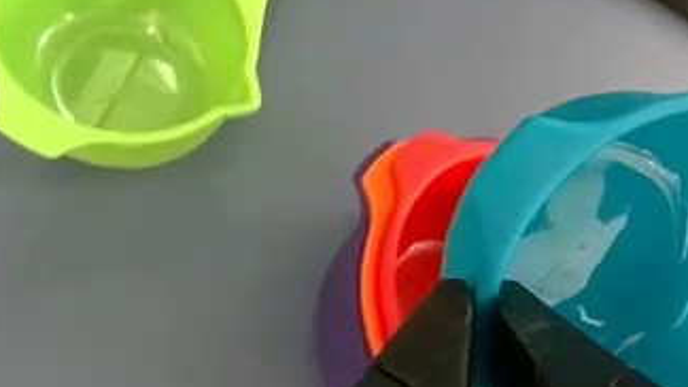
Question: Determine whether the spot at pixel column 410, row 385 is located at a distance greater than 3 cm from the camera. Write 1 for yes and 0 for no.
Answer: 1

Question: Looking at this photo, what's the depth of the spot at pixel column 587, row 26?
Answer: 28.0 cm

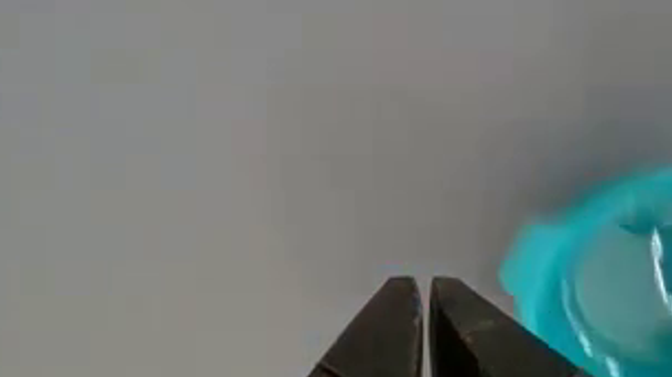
Question: Determine whether the spot at pixel column 104, row 206 is located at a distance greater than 10 cm from the camera. Write 1 for yes and 0 for no.
Answer: 1

Question: Looking at this photo, what's the depth of the spot at pixel column 49, row 212?
Answer: 23.5 cm

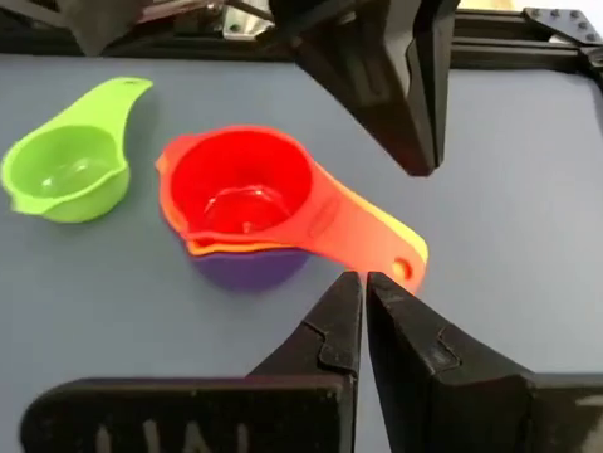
Question: Determine whether the spot at pixel column 145, row 103 is located at a distance greater than 20 cm from the camera. Write 1 for yes and 0 for no.
Answer: 1

Question: Looking at this photo, what's the depth of the spot at pixel column 325, row 324?
Answer: 7.6 cm

